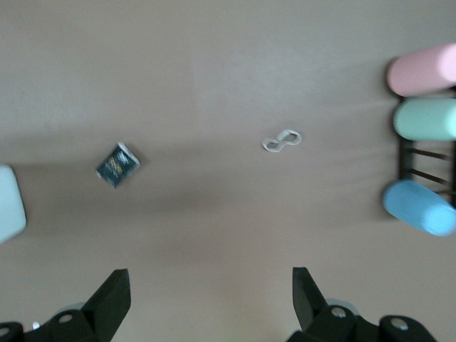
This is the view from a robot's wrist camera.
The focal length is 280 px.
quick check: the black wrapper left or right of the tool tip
left
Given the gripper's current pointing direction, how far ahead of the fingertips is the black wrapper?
371 mm
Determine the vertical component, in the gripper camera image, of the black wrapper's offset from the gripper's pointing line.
up 31 mm
